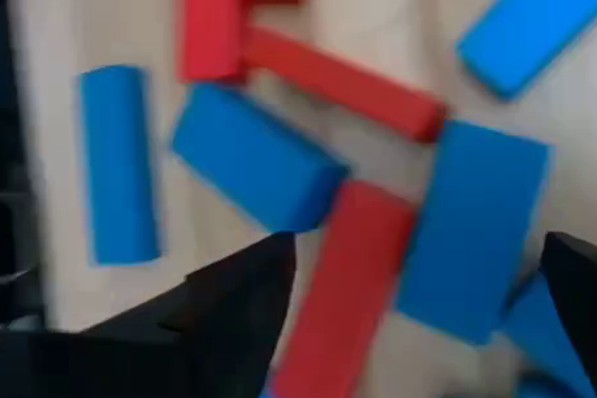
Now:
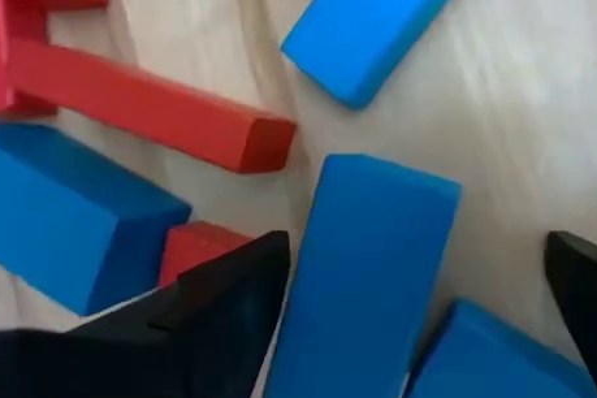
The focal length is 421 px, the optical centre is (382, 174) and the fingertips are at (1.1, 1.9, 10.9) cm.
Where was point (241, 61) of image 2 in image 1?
[410, 55]
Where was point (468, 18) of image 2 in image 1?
out of view
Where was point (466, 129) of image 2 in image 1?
[590, 124]
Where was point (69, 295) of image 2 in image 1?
[272, 218]
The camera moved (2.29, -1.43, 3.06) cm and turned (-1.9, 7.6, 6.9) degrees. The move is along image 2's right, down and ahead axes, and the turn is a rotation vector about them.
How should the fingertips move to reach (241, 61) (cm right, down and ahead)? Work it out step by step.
Same point in image 1: (410, 55)
Lens distortion: small
With the camera's turn undone = (410, 55) rotated by (1.9, -7.6, -6.9) degrees = (339, 40)
Disparity in x = 339 - 241 = 98 px
Pixels from centre = 339 - 382 = -43 px
Depth = (focal length * move right - pixels from centre * move ahead) / disparity = (421 * 2.29 - (-43) * 3.06) / 98 = (964.09 - (-131.58)) / 98 = 1095.67 / 98 = 11.2 cm
Right of the camera = (x - centre x) * depth / focal length = (241 - 382) * 11.2 / 421 = -3.8 cm
Down from the camera = (y - centre y) * depth / focal length = (61 - 174) * 11.2 / 421 = -3.0 cm
Offset = (right, down, depth) - fingertips = (-3.8, -3.0, 11.2) - (1.1, 1.9, 10.9) = (-4.9, -4.9, 0.3) cm
Between the fingers? no
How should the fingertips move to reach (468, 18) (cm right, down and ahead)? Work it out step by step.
Same point in image 1: out of view, so can't triangulate
Estimated depth ~ 9.3 cm
Right of the camera = (x - centre x) * depth / focal length = (468 - 382) * 9.3 / 421 = 1.9 cm
Down from the camera = (y - centre y) * depth / focal length = (18 - 174) * 9.3 / 421 = -3.4 cm
Offset = (right, down, depth) - fingertips = (1.9, -3.4, 9.3) - (1.1, 1.9, 10.9) = (0.8, -5.3, -1.6) cm
Between the fingers? no
